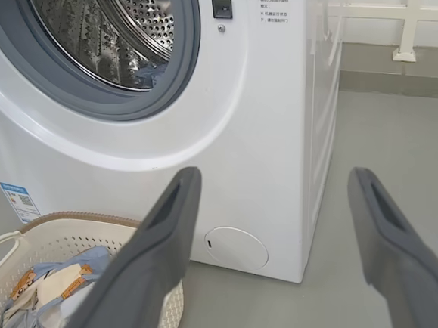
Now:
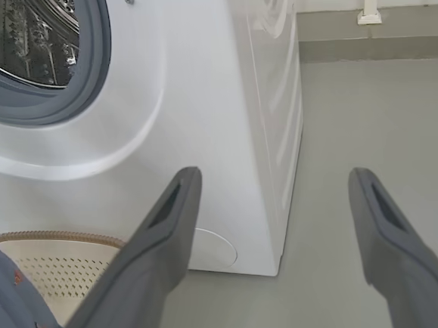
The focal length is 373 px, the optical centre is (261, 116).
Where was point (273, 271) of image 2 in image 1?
[298, 279]
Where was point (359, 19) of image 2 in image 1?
[395, 55]
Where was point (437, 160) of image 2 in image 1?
out of view
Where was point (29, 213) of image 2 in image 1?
[86, 196]
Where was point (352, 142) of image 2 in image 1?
[378, 171]
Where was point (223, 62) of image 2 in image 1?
[292, 89]
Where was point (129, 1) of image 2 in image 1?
[221, 29]
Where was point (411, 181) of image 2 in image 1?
[431, 213]
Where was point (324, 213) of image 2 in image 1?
[347, 233]
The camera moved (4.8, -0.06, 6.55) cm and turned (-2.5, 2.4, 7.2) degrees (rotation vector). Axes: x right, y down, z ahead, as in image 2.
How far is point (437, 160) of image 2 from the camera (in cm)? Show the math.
Match in image 1: out of view, so can't triangulate
Depth by eye ≈ 72.0 cm
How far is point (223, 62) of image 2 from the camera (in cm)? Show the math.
Match in image 1: (292, 89)
Lens distortion: small
With the camera's turn undone = (292, 89) rotated by (2.5, -2.4, -7.2) degrees = (272, 70)
Shift in x = 272 − 223 = 49 px
Pixels from centre = 272 − 261 = 11 px
Depth = (focal length × move right − pixels from centre × move ahead) ÷ shift = (373 × 4.8 − 11 × 6.55) ÷ 49 = (1790.4 − 72.05) ÷ 49 = 1718.35 ÷ 49 = 35.1 cm
